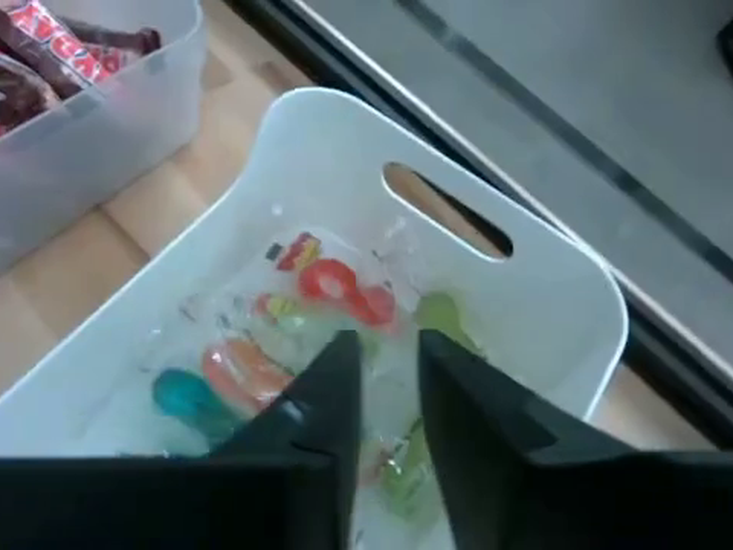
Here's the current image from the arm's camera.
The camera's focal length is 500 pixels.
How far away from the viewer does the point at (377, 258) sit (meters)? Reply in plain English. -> About 0.226 meters from the camera.
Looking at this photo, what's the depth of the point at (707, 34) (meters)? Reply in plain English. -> Maybe 1.913 meters.
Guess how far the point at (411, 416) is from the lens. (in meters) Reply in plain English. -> About 0.197 meters from the camera.
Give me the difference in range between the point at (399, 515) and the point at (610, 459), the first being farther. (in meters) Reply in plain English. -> 0.138 meters farther.
